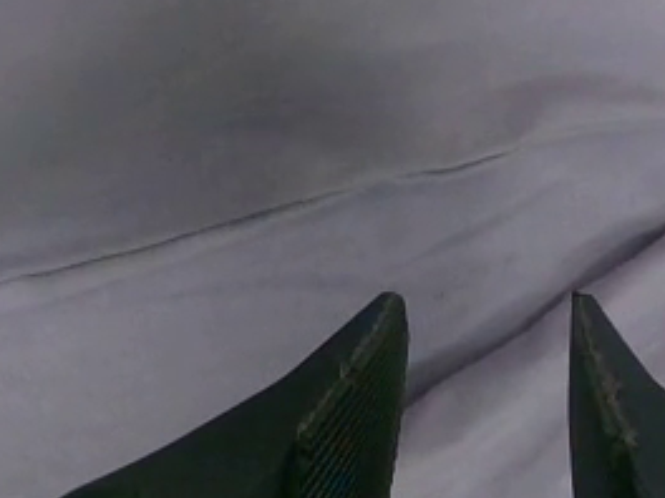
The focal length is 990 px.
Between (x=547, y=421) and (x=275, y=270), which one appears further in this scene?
(x=547, y=421)

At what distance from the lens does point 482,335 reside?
0.653 feet

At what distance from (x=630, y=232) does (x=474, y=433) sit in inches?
2.11

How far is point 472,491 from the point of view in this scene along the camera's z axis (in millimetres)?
216

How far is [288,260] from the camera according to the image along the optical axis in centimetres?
17.7

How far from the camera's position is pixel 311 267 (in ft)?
0.589

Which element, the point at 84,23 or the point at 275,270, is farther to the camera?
the point at 275,270

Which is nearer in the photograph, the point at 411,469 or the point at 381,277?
the point at 381,277

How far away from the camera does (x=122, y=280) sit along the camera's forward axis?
0.556 ft

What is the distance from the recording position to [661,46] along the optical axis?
0.593ft

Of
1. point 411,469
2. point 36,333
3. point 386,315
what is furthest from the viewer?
point 411,469

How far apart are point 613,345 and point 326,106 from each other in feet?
0.227

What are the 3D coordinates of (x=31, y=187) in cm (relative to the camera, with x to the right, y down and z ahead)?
(-4.4, -0.9, 15.8)

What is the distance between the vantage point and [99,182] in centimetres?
16.1

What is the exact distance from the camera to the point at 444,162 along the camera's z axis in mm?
178

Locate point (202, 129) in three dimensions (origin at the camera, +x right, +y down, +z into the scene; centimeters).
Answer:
(-2.0, -1.9, 16.2)

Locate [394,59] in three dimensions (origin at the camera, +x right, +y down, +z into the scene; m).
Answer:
(0.011, -0.032, 0.167)

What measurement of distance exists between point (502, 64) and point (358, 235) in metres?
0.040

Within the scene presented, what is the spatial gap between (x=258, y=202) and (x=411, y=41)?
0.122 ft

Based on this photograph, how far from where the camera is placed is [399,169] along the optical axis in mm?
176

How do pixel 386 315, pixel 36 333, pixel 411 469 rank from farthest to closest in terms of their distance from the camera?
pixel 411 469
pixel 36 333
pixel 386 315

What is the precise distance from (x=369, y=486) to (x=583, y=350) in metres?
0.030

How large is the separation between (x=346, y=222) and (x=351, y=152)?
0.044 ft
